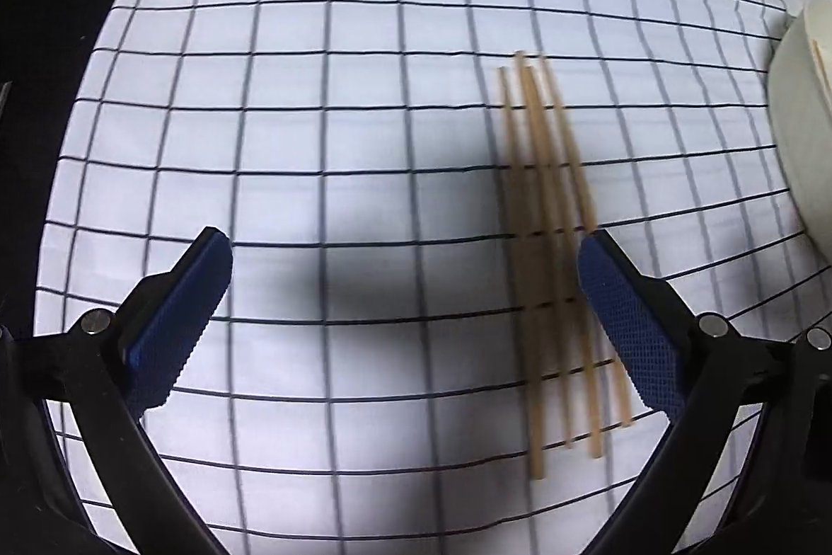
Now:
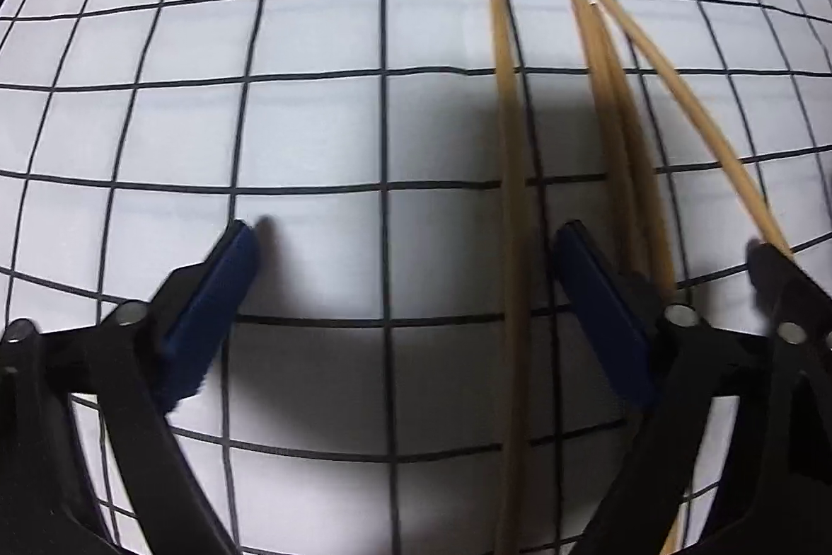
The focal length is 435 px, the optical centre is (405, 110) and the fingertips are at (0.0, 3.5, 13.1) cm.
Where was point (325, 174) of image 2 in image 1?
[372, 170]
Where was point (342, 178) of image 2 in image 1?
[380, 178]
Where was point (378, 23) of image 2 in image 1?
[399, 77]
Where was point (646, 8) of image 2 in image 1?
[566, 67]
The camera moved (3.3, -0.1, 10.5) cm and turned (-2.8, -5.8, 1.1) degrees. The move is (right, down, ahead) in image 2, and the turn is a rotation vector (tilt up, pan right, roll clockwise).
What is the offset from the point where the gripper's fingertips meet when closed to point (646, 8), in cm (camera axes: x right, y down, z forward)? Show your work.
Same point in image 1: (566, 67)
Lens distortion: too large to triangulate
Estimated depth ≈ 15.8 cm
Right of the camera ≈ 10.1 cm
Down from the camera ≈ -4.3 cm
Offset = (right, down, depth) - fingertips = (10.1, -4.3, 15.8) - (0.0, 3.5, 13.1) = (10.1, -7.8, 2.7) cm
Between the fingers? no
